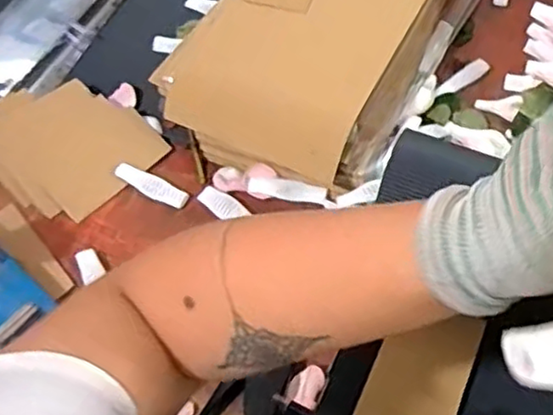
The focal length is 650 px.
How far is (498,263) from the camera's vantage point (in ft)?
0.719

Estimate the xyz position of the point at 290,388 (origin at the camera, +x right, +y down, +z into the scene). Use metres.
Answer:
(0.014, 0.175, 0.647)

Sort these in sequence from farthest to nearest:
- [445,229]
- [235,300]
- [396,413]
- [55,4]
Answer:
[55,4], [396,413], [235,300], [445,229]

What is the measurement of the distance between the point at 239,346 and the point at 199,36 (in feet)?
1.696

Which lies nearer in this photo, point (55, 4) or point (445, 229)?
point (445, 229)

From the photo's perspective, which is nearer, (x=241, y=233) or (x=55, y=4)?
(x=241, y=233)

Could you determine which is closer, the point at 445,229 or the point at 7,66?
the point at 445,229

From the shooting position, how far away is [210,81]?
0.762 meters

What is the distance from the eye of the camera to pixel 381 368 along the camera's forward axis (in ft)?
1.875

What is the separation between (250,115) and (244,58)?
6.7cm

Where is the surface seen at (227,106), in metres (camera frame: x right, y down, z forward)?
(-0.057, -0.119, 0.774)

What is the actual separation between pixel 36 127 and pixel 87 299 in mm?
541

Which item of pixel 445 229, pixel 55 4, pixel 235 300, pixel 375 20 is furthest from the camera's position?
pixel 55 4

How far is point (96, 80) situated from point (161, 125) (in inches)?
4.67

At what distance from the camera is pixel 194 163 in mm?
795

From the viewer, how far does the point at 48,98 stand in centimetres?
83.3

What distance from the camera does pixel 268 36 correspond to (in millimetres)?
766

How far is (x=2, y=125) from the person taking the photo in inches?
32.37

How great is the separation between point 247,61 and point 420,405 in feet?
1.406

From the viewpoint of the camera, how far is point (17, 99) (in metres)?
0.835

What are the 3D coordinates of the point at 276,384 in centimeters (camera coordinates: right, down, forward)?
(0.1, 17.1, 64.9)

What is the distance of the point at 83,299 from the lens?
338mm

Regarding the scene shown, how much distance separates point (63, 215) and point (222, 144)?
0.200m
